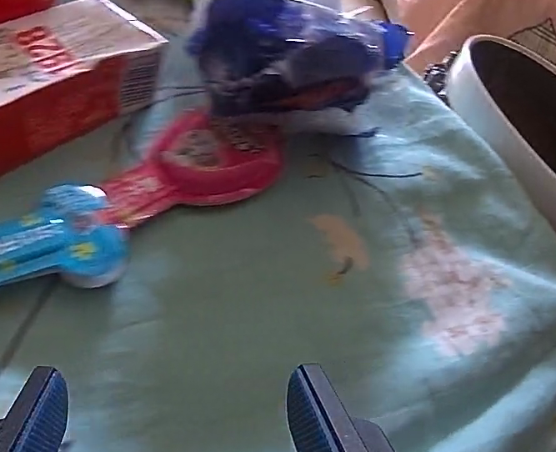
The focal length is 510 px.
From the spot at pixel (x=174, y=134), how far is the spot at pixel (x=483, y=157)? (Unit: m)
roughly 0.168 meters
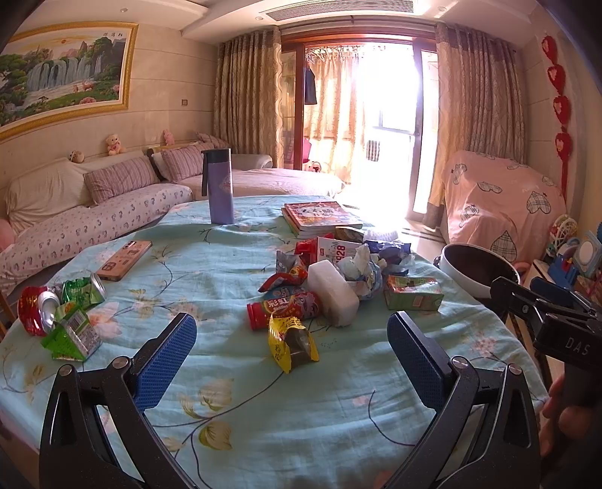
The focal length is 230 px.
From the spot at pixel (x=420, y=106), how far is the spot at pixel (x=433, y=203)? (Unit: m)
roughly 0.992 meters
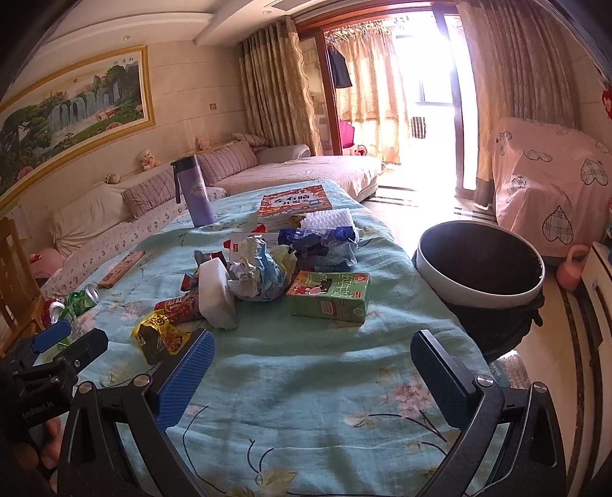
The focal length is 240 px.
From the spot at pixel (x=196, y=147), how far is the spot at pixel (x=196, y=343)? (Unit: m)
roughly 2.789 meters
